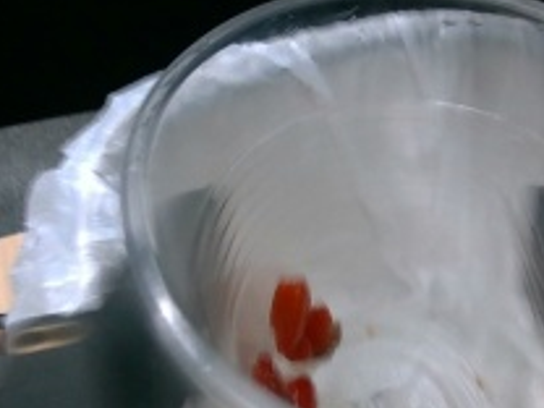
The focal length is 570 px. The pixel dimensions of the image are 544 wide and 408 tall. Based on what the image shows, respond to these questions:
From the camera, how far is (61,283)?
0.151 meters

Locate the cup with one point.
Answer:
[427, 268]

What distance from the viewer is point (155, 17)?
0.974 m

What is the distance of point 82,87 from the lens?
107.3 cm

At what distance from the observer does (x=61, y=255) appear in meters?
0.161

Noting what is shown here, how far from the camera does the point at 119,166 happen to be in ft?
0.560

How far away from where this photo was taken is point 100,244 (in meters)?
0.151

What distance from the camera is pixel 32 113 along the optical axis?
1100 millimetres

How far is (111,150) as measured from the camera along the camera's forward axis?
177 mm
